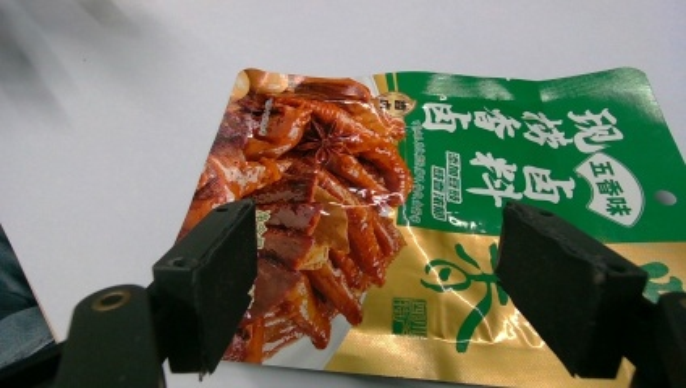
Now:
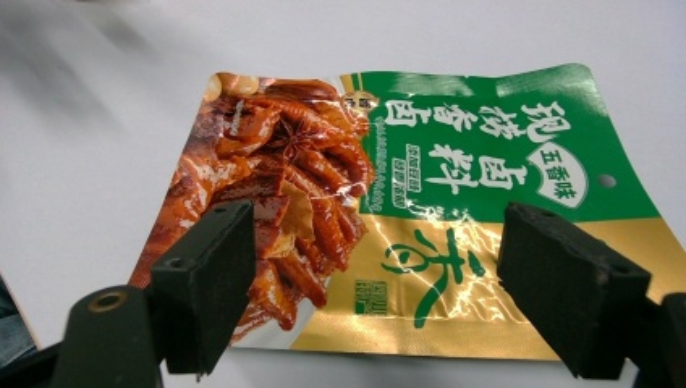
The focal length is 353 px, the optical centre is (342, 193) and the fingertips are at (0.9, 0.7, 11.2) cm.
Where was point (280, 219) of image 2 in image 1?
[313, 228]
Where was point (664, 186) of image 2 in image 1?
out of view
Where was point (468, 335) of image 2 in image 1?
[515, 362]
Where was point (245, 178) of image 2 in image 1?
[275, 182]
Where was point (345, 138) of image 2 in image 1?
[380, 142]
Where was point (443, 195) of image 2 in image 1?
[486, 208]
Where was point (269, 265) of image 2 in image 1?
[301, 278]
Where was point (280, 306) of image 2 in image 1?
[313, 322]
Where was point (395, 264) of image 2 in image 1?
[435, 281]
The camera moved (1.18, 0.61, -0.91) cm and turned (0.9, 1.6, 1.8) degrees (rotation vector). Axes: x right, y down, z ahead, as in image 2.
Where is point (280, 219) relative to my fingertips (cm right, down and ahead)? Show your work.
In image 1: (313, 228)
Lens distortion: small
With the camera's turn undone = (313, 228) rotated by (-0.9, -1.6, -1.8) degrees = (304, 235)
Shift in x = 304 − 280 = 24 px
Pixels from centre = 304 − 342 = -38 px
Depth = (focal length × move right − pixels from centre × move ahead) / shift = (353 × 1.18 − (-38) × (-0.91)) / 24 = (416.54 − 34.58) / 24 = 381.96 / 24 = 15.9 cm
Right of the camera = (x − centre x) × depth / focal length = (280 − 342) × 15.9 / 353 = -2.8 cm
Down from the camera = (y − centre y) × depth / focal length = (219 − 193) × 15.9 / 353 = 1.2 cm
Offset = (right, down, depth) − fingertips = (-2.8, 1.2, 15.9) − (0.9, 0.7, 11.2) = (-3.7, 0.5, 4.7) cm
If I closed now, would that point be between the fingertips? no
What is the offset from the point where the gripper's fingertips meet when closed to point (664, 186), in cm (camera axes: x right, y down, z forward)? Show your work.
In image 1: out of view, so can't triangulate
Depth by eye ≈ 18.1 cm
Right of the camera ≈ 16.7 cm
Down from the camera ≈ -0.4 cm
Offset = (right, down, depth) − fingertips = (16.7, -0.4, 18.1) − (0.9, 0.7, 11.2) = (15.8, -1.1, 6.9) cm
If I closed now, would that point be between the fingertips? no
